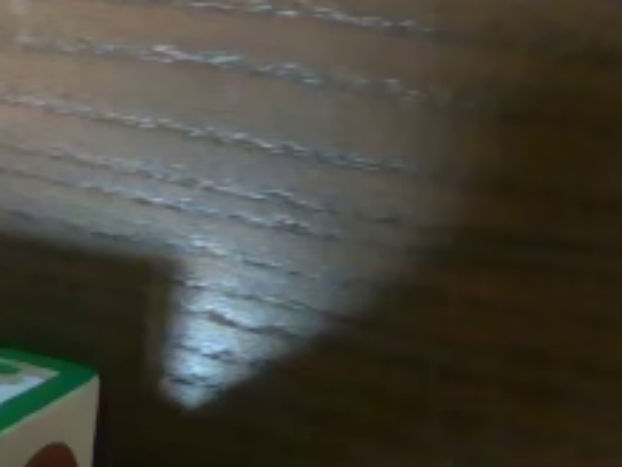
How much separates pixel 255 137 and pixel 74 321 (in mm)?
28

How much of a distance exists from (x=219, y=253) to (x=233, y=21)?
0.023m

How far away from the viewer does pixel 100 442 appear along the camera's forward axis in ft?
0.326

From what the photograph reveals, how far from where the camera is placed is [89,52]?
0.312 feet

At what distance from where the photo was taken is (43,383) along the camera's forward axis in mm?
89

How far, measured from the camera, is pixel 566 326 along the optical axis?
0.293 feet

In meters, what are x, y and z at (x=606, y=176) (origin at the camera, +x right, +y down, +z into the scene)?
(0.024, -0.005, 0.087)

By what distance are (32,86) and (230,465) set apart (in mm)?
46

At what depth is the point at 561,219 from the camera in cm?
8.8

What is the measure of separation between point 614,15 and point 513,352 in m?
0.030

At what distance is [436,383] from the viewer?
92mm

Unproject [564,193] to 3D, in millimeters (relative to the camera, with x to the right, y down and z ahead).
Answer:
(21, -3, 88)

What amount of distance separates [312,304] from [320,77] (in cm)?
2.2

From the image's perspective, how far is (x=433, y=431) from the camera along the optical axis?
9.2 centimetres

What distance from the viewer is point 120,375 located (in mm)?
98

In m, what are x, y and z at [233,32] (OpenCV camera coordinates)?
(-0.008, -0.020, 0.092)

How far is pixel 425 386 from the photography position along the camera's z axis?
0.302ft
